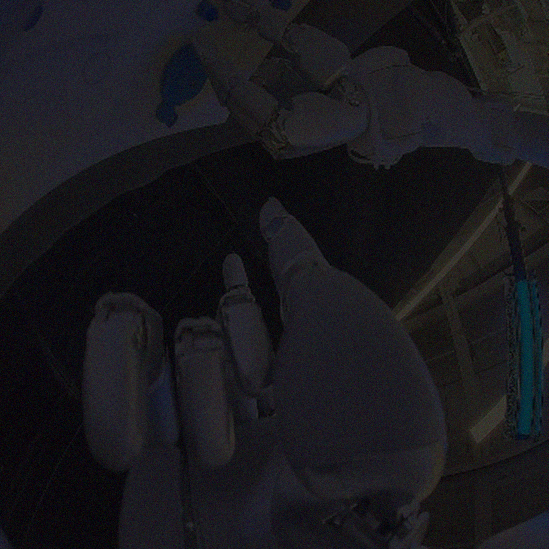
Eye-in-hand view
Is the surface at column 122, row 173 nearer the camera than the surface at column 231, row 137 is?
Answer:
Yes
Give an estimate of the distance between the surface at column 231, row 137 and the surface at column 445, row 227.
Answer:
1109 mm
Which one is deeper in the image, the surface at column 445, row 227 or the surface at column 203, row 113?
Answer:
The surface at column 445, row 227
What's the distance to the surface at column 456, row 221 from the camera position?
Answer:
803 mm
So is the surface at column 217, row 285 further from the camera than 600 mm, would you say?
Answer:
Yes
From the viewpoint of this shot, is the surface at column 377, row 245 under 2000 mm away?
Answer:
Yes
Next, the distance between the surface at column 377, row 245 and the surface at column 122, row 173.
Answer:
1088 mm
